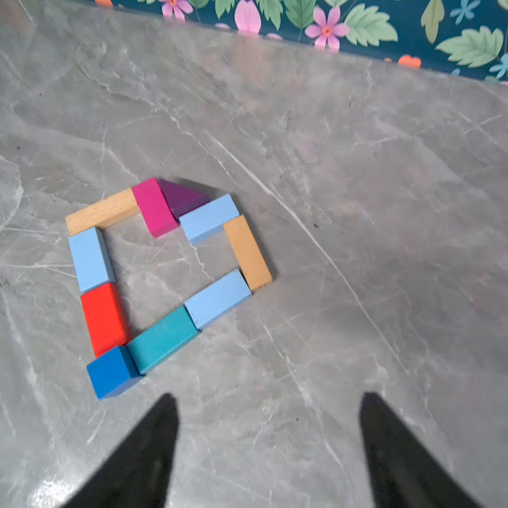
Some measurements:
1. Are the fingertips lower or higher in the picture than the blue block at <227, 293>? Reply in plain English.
The fingertips are lower in the picture.
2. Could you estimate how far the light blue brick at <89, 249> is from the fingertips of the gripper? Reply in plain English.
That's about 27.3 centimetres.
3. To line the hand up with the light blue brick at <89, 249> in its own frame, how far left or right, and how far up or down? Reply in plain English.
It's 17.5 centimetres to the left and 4.5 centimetres down.
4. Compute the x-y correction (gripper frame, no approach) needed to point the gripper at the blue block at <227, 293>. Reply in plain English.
The in-plane displacement from the gripper axis to the blue block at <227, 293> amounts to 2.8 centimetres to the left and 7.4 centimetres down.
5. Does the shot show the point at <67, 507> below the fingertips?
Yes.
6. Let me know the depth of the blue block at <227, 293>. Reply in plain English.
I'd estimate 28.3 centimetres.
